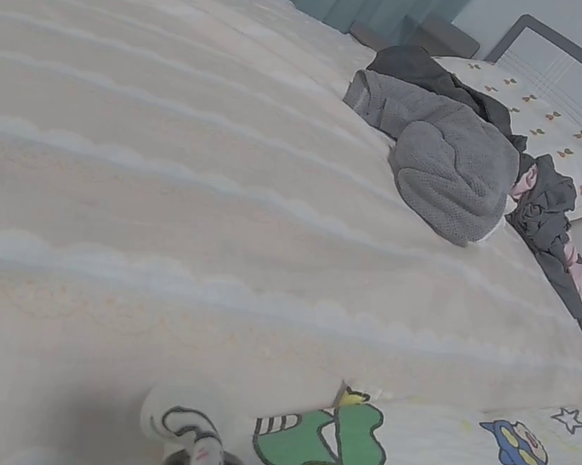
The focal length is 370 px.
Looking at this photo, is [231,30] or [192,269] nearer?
[192,269]

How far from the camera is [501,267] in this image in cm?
42.8

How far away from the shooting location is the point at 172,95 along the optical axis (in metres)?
0.251

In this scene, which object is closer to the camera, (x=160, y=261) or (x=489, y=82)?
(x=160, y=261)

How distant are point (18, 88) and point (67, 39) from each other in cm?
9.3

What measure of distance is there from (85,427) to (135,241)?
8.0 cm

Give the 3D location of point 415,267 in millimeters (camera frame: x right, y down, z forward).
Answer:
(93, 25, 274)

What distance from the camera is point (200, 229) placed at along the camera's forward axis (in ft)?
0.567

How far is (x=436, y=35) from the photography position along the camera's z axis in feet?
4.589

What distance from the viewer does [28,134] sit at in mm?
150

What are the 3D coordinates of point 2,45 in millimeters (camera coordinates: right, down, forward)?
(-186, -135, 186)

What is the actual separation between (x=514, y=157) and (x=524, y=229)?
0.259 metres

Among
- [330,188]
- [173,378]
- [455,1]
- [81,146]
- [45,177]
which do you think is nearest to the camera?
[173,378]

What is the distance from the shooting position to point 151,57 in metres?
0.277

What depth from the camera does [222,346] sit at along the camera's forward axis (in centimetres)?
13.8

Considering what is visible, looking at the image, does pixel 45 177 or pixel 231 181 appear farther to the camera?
pixel 231 181

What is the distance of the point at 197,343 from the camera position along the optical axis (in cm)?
13.2

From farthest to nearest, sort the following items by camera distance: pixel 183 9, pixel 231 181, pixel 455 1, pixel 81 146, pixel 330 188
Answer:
pixel 455 1
pixel 183 9
pixel 330 188
pixel 231 181
pixel 81 146

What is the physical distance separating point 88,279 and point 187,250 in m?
0.048

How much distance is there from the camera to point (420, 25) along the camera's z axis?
1.478 meters

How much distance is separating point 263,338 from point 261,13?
693 mm

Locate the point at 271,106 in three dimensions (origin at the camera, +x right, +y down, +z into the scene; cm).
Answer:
(-1.5, -11.4, 33.1)

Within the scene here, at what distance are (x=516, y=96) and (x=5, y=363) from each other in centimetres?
129.9
